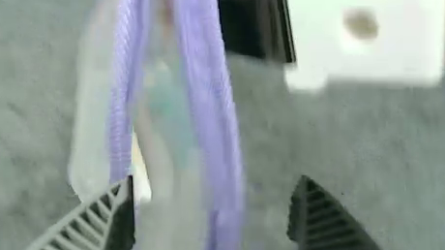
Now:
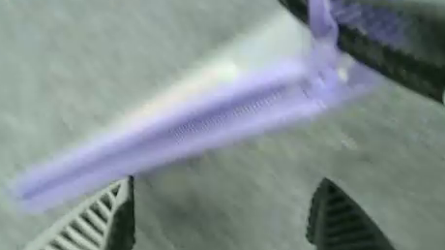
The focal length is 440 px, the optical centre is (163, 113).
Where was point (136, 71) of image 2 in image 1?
[67, 72]
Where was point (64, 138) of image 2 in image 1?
out of view
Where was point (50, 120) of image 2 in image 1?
out of view
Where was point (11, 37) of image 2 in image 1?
out of view
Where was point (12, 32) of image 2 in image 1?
out of view
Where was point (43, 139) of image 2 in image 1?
out of view
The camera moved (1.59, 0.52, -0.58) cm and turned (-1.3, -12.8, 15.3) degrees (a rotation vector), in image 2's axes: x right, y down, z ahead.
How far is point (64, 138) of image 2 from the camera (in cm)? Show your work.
In image 1: out of view, so can't triangulate
Depth by eye ≈ 31.2 cm
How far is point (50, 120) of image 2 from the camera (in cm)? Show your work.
In image 1: out of view, so can't triangulate
Depth by eye ≈ 31.9 cm
